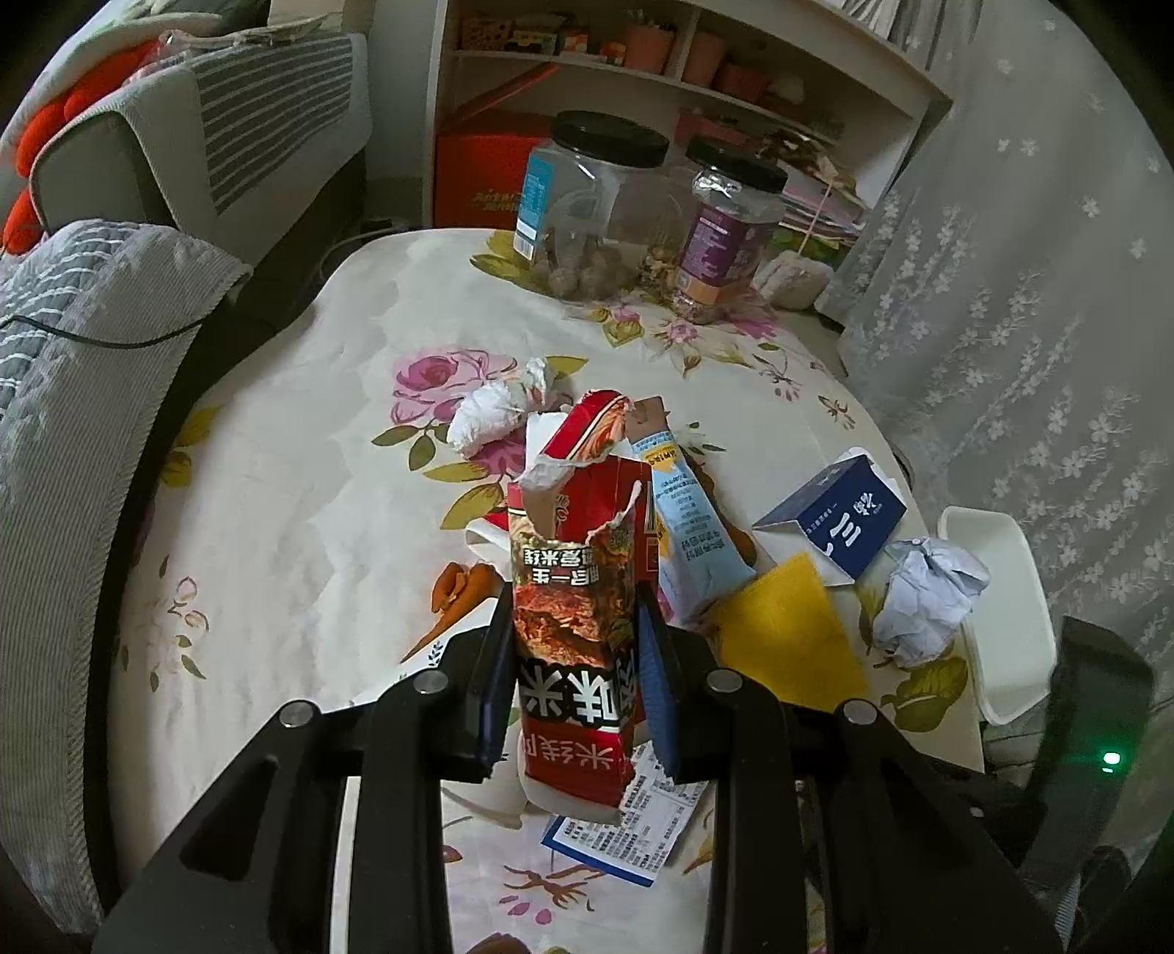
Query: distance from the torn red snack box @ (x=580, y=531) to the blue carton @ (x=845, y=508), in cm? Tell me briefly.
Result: The distance is about 24 cm.
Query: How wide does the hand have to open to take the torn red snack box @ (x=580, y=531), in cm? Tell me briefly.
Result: Roughly 3 cm.
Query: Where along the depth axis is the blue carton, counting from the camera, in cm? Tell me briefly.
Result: 26 cm.
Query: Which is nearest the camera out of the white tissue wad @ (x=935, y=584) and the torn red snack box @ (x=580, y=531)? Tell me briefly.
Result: Looks like the torn red snack box.
